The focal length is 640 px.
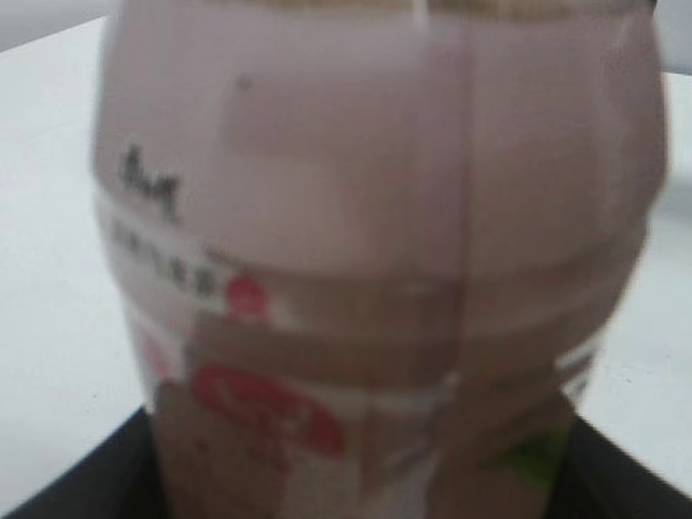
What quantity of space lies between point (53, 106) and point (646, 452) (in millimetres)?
333

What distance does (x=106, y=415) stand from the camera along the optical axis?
0.679 ft

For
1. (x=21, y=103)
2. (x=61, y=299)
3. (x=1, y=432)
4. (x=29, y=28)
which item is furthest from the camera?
(x=29, y=28)

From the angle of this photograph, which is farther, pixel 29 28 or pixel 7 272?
pixel 29 28

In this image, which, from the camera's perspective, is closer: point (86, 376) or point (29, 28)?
point (86, 376)

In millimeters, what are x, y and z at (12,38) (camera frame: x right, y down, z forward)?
(-242, -160, 466)

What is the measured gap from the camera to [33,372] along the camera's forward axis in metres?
0.218

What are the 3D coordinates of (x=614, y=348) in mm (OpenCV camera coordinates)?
(98, 32, 241)

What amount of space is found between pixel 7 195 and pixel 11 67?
0.141 meters

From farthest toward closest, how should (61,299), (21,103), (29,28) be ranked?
(29,28)
(21,103)
(61,299)

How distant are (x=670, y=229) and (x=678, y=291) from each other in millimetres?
43

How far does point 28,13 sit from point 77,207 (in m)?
0.256

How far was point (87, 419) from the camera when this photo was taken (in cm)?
20.6

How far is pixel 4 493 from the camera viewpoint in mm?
184

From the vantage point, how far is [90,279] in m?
0.257

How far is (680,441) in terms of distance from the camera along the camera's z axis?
0.687ft

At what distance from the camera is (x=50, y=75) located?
0.388 m

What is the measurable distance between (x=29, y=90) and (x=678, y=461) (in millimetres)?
368

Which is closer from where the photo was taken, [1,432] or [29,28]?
[1,432]

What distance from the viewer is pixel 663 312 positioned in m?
0.255

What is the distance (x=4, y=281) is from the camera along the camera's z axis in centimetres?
25.1

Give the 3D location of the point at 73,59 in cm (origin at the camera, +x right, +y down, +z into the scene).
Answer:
(-17.3, -12.7, 40.7)

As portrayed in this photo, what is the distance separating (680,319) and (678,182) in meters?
0.101
